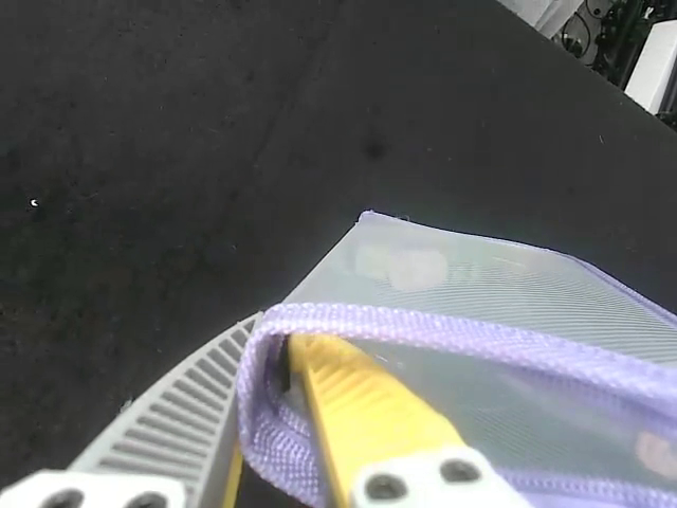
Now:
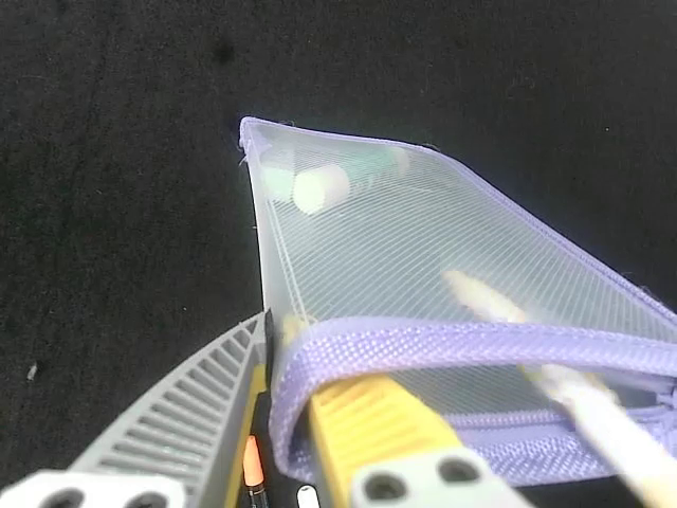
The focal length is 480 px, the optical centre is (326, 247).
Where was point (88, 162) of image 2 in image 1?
[233, 216]
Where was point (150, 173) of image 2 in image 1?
[285, 239]
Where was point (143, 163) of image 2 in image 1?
[280, 229]
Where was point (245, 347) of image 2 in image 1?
on the gripper
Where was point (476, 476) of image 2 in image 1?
on the gripper
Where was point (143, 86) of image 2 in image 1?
[300, 160]
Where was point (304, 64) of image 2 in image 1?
[444, 175]
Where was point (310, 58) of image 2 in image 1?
[450, 172]
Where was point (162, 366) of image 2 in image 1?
hidden
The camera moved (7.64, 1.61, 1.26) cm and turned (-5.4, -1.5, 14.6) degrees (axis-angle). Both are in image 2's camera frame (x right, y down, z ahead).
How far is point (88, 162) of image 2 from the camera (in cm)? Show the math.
In image 1: (233, 216)
Lens distortion: small
Corrected for the turn = (233, 216) rotated by (5.4, 1.5, -14.6) degrees = (235, 194)
Disparity in x = 235 − 88 = 147 px
Pixels from centre = 235 − 326 = -91 px
Depth = (focal length × move right − pixels from centre × move ahead) / disparity = (480 × 7.64 − (-91) × 1.26) / 147 = (3667.2 − (-114.66)) / 147 = 3781.86 / 147 = 25.7 cm
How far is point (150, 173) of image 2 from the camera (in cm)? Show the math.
In image 1: (285, 239)
Lens distortion: small
Corrected for the turn = (285, 239) rotated by (5.4, 1.5, -14.6) degrees = (291, 203)
Disparity in x = 291 − 150 = 141 px
Pixels from centre = 291 − 326 = -35 px
Depth = (focal length × move right − pixels from centre × move ahead) / disparity = (480 × 7.64 − (-35) × 1.26) / 141 = (3667.2 − (-44.1)) / 141 = 3711.3 / 141 = 26.3 cm
